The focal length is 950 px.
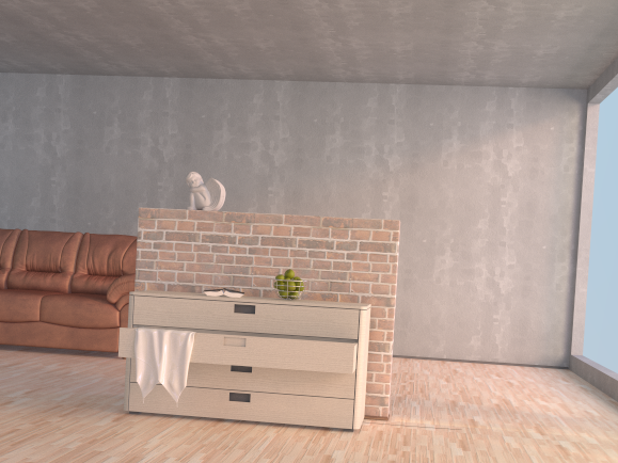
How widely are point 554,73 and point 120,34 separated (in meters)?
3.50

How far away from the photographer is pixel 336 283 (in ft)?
16.4

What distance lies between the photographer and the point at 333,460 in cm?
384

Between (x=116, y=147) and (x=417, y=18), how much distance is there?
364 centimetres

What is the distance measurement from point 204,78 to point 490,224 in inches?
116

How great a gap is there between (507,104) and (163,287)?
452 cm

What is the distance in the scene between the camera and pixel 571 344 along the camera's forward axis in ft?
27.3

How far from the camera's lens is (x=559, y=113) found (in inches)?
335

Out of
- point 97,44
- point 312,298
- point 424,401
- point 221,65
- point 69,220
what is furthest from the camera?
point 69,220

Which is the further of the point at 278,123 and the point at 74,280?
the point at 278,123

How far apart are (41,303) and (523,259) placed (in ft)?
13.7

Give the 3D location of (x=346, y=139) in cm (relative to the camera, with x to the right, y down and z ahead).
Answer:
(34, -84, 871)

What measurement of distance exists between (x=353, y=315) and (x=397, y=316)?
4.11 m

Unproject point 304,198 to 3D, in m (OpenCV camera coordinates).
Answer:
(-0.04, -0.30, 8.73)

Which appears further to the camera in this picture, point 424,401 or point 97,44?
point 97,44

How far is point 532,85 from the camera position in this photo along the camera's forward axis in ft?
27.7

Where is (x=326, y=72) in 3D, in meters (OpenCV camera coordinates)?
(0.15, -1.37, 8.31)

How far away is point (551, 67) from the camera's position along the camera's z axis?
25.3 ft

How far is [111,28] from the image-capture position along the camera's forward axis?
712cm

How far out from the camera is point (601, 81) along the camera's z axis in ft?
25.6

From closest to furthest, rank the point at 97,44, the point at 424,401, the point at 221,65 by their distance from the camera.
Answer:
the point at 424,401 → the point at 97,44 → the point at 221,65

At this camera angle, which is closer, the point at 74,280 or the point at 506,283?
the point at 74,280

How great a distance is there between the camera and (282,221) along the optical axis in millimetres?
5053
